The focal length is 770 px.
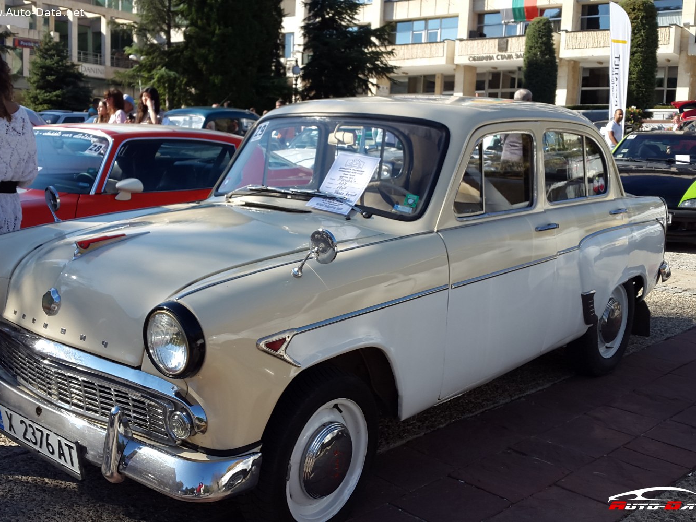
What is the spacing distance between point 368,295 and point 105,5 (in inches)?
2260

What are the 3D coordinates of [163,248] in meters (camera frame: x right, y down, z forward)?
(-0.79, -0.05, 3.26)

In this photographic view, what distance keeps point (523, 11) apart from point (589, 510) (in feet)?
151

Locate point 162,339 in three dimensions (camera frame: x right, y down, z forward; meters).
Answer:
(-0.65, 0.28, 2.69)

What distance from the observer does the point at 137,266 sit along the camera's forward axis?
10.1ft

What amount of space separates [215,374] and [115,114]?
24.8ft

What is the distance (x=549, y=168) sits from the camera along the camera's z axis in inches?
180

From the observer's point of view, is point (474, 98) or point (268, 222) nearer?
point (268, 222)

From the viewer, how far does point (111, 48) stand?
5562 centimetres

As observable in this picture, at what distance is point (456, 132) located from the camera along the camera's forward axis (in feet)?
12.9

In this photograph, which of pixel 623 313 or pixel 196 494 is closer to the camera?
pixel 196 494

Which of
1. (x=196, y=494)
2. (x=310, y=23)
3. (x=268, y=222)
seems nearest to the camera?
(x=196, y=494)

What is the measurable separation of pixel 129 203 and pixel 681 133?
9422mm

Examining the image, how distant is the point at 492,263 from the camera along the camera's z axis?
387 centimetres

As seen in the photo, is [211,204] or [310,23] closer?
[211,204]

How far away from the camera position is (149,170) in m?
6.14

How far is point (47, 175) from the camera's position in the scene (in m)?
5.89

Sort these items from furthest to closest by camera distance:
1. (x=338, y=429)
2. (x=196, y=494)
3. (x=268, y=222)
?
(x=268, y=222) → (x=338, y=429) → (x=196, y=494)

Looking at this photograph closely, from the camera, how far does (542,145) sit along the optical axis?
179 inches

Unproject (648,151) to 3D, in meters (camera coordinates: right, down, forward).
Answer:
(4.53, -1.65, 11.72)

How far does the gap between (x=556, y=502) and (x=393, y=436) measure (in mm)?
988

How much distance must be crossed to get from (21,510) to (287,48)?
5384 centimetres

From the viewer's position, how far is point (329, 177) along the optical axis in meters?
3.96
